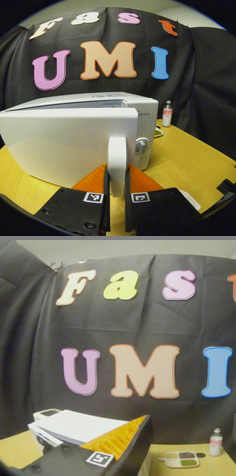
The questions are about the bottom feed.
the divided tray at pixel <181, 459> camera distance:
593 millimeters
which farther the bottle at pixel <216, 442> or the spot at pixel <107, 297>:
The spot at pixel <107, 297>
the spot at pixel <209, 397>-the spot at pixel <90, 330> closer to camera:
The spot at pixel <209, 397>
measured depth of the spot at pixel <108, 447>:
103 millimeters
